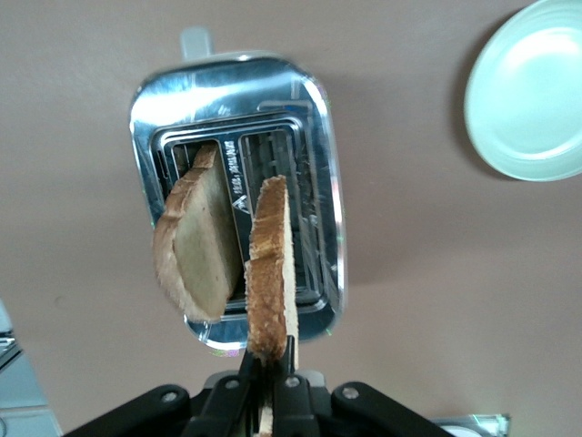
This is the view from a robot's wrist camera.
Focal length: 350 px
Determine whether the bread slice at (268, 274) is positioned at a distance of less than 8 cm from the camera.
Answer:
No
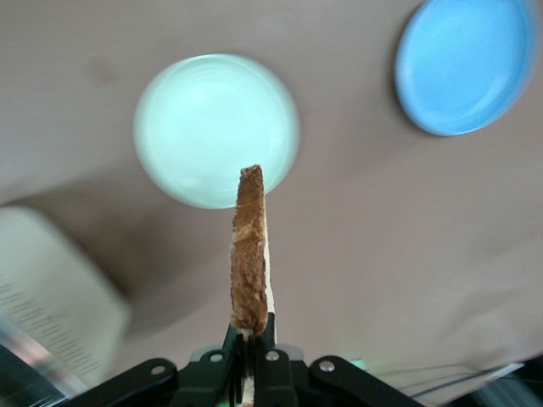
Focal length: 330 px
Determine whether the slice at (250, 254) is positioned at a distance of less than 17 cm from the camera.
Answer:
Yes
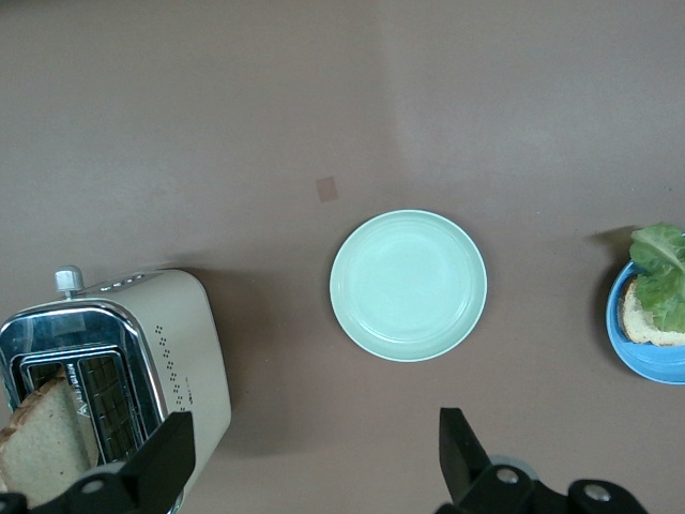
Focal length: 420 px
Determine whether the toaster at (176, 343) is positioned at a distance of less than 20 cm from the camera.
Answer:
No
